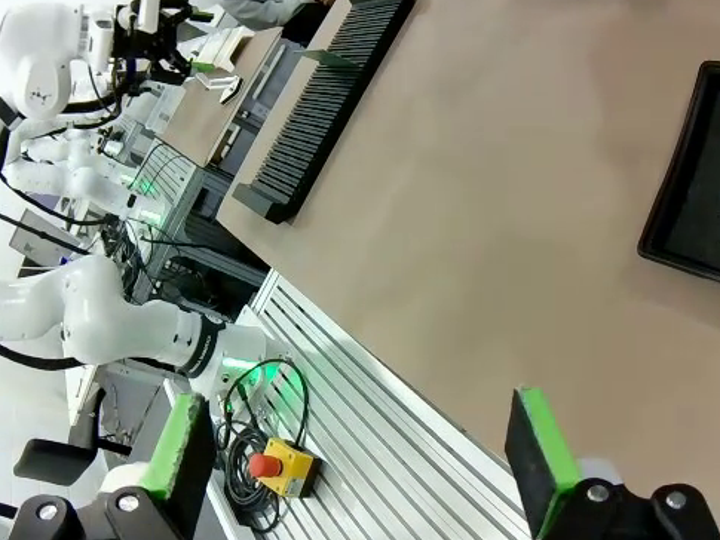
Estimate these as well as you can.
Between the rack located at (x=328, y=89) and the spot at (x=31, y=528), which is at greater depth?

rack located at (x=328, y=89)

How far off is the PCB located at (x=322, y=58) from whoever took this picture? Use mm.

934

Given the spot at (x=95, y=439) and the spot at (x=658, y=235), return the one farther from the camera.

spot at (x=95, y=439)

distance camera the spot at (x=293, y=318)
Use mm.

1034

Who's closer to the camera, the spot at (x=241, y=508) or the spot at (x=538, y=122)?

spot at (x=538, y=122)

How far is the rack located at (x=328, y=89) from the PCB located at (x=322, y=58)? Use mm.

84

Find the distance between the spot at (x=630, y=114) and the camera. Use mm.

453

Q: distance between the spot at (x=241, y=508) and the spot at (x=538, y=122)? Use mm.

815

